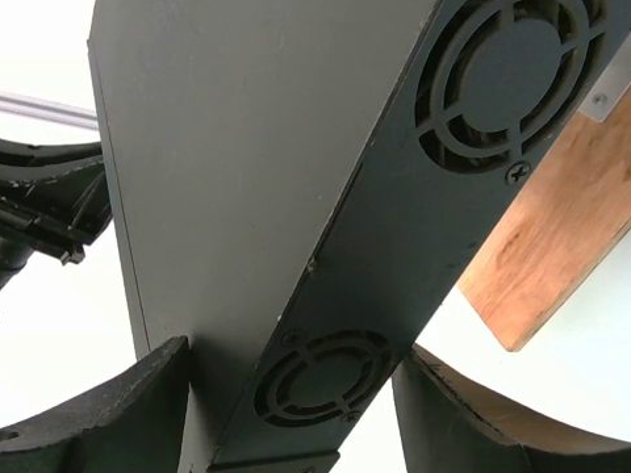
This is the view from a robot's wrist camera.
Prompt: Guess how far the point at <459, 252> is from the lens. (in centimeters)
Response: Its depth is about 11.5cm.

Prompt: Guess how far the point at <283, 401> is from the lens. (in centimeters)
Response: Its depth is about 12.5cm.

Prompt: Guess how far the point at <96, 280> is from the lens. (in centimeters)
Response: Its depth is about 94.8cm.

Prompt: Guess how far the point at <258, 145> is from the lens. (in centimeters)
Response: Its depth is about 12.3cm.

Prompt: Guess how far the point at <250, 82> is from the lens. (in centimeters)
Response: Its depth is about 13.2cm.

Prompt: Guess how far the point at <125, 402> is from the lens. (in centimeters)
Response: Its depth is about 9.2cm.

